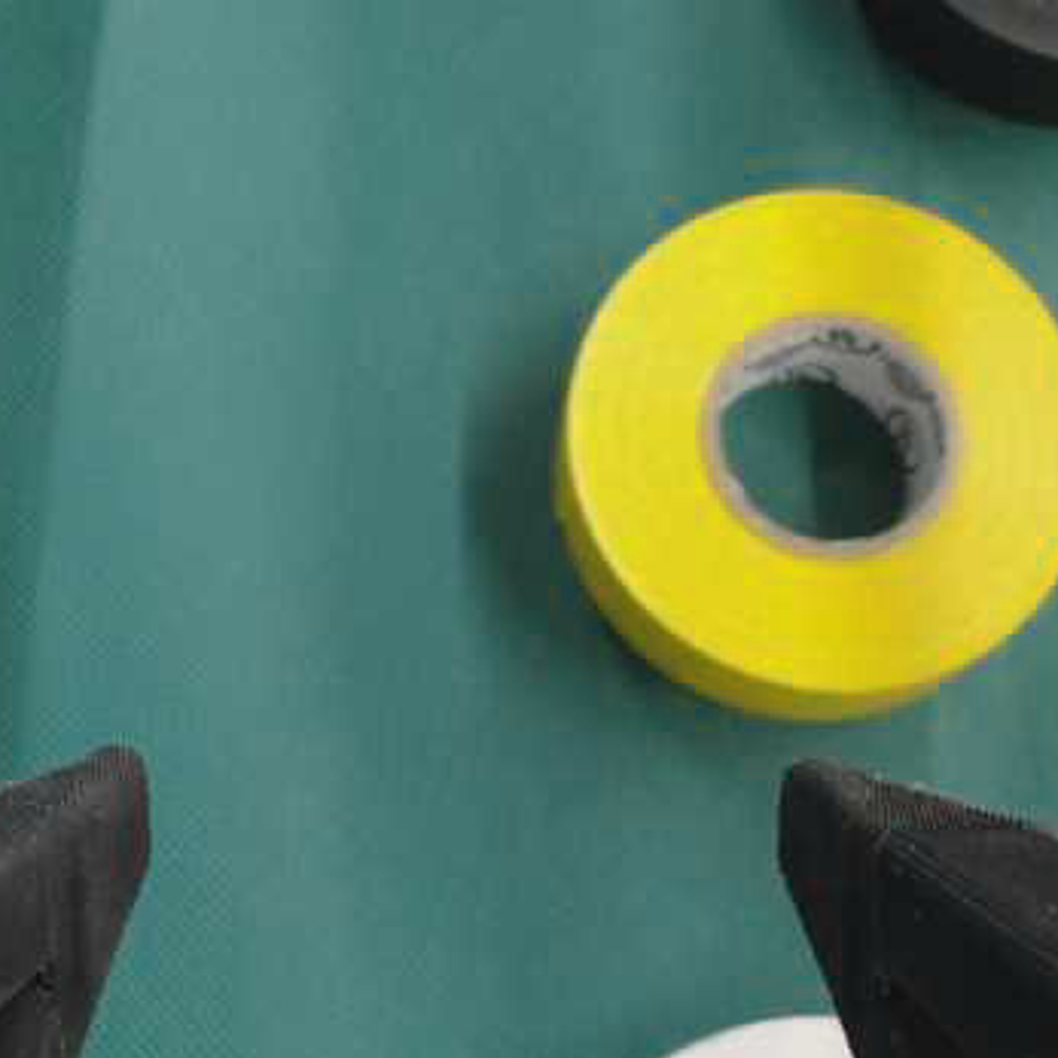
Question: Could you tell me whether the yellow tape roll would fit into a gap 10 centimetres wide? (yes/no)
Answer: yes

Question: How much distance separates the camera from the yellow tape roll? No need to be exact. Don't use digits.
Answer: twenty-eight centimetres

